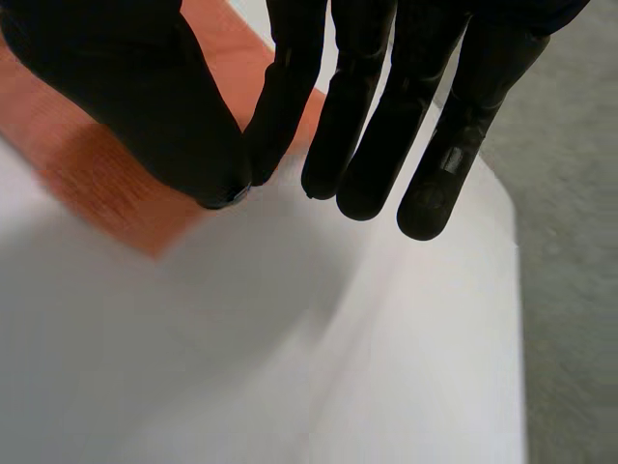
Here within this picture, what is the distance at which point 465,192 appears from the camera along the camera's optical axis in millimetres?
408

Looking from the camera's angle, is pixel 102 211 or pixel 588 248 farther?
pixel 588 248

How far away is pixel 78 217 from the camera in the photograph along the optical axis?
12.4 centimetres

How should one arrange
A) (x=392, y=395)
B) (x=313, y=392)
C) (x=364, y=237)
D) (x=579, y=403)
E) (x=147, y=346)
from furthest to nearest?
(x=579, y=403), (x=364, y=237), (x=392, y=395), (x=313, y=392), (x=147, y=346)

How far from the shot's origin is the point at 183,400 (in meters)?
0.116

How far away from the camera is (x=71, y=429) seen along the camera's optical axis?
9.6 centimetres

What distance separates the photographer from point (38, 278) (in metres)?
0.108

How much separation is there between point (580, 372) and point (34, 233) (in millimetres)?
803

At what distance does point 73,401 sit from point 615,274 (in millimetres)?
691

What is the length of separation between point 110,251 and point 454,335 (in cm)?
20.0

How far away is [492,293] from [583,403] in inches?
21.89

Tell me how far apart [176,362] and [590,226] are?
24.45 inches

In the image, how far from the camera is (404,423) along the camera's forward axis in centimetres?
17.1

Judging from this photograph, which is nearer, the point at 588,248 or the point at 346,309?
the point at 346,309

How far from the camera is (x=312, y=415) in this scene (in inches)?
5.62

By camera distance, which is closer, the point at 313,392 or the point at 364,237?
the point at 313,392

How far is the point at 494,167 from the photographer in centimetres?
56.7

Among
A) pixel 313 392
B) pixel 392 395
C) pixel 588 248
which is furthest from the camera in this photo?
pixel 588 248

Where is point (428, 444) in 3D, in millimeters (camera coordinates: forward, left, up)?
(174, -57, -99)

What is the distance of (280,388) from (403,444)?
6.7cm

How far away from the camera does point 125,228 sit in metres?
0.133

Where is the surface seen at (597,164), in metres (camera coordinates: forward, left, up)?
(0.509, -0.394, 0.087)

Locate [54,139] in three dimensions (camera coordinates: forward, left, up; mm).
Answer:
(132, 88, 31)
